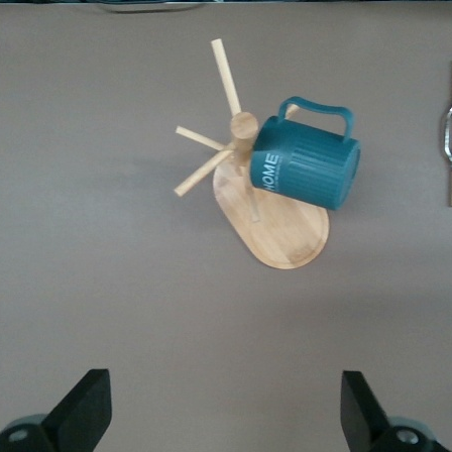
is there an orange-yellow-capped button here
no
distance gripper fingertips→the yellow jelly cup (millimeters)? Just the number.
no yellow jelly cup in view
